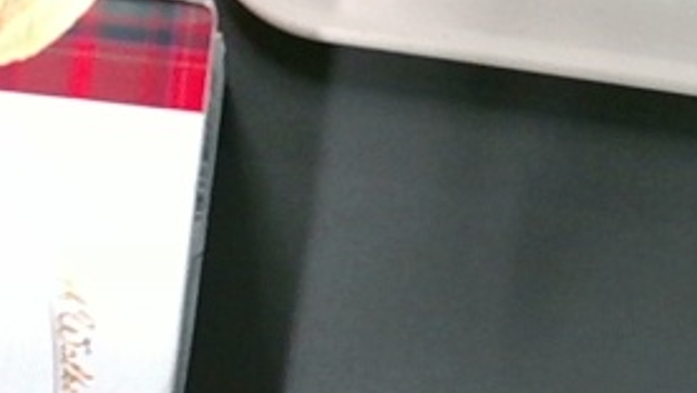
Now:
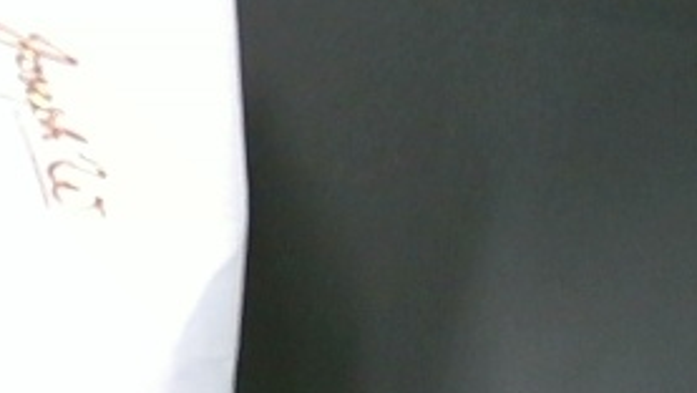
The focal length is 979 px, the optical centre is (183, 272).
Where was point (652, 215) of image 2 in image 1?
[370, 341]
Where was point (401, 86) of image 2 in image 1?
hidden
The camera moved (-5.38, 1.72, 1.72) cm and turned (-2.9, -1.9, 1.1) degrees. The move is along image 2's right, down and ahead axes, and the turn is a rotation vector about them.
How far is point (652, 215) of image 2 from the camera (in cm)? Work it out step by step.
Match in image 1: (370, 341)
Lens distortion: small
Corrected for the turn = (370, 341) rotated by (2.9, 1.9, -1.1) degrees = (404, 288)
Shift in x = 404 - 652 = -248 px
Pixels from centre = 404 - 183 = 221 px
Depth = (focal length * move right - pixels from centre * move ahead) / shift = (979 * (-5.38) - 221 * 1.72) / (-248) = (-5267.02 - 380.12) / (-248) = -5647.14 / (-248) = 22.8 cm
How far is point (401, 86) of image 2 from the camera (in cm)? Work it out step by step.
Match in image 1: hidden, so can't triangulate
Depth by eye ~ 22.8 cm
